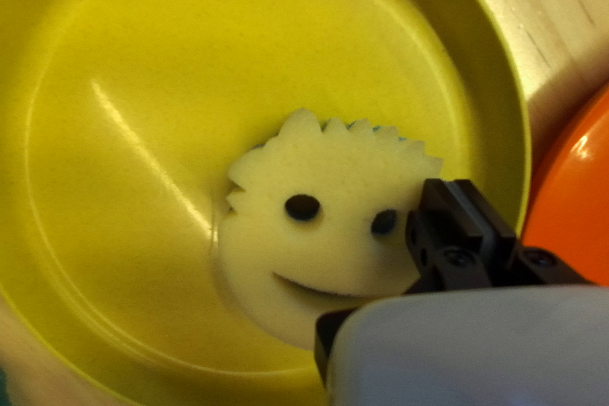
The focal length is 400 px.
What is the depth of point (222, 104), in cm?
19.0
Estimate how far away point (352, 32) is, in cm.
18.4
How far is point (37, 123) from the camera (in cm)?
18.8
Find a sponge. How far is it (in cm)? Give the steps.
Pixel: (332, 255)
Endpoints: (297, 346), (344, 123)
Size in pixels = √((344 - 297)² + (346 - 123)²) = 228 px
True size ≈ 9.9 cm
Distance = focal length × true size / size in pixels = 400 × 9.9 / 228 = 17.4 cm
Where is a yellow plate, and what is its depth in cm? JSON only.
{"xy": [113, 187], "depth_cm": 19.7}
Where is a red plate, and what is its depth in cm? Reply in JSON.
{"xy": [601, 196], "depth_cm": 20.7}
